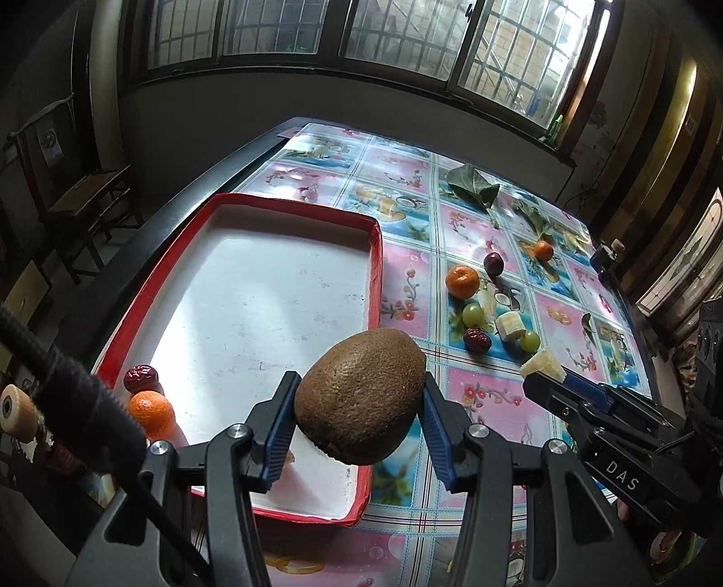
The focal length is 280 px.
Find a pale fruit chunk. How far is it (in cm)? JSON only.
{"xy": [510, 327], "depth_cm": 25.8}
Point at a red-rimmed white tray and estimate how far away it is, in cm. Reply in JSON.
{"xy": [262, 284], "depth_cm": 25.2}
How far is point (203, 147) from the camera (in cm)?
120.1
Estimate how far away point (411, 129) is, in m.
1.096
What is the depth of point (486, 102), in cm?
99.9
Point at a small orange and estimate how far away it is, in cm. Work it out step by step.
Location: (463, 280)
Edges: (458, 298), (466, 265)
Apparent size = √((466 − 458)² + (298 − 265)²) = 34 px
Actual size ≈ 3.6 cm
Depth = focal length × actual size ÷ apparent size = 280 × 3.6 ÷ 34 = 29.6 cm
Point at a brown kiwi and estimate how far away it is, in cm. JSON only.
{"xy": [357, 400], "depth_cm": 9.3}
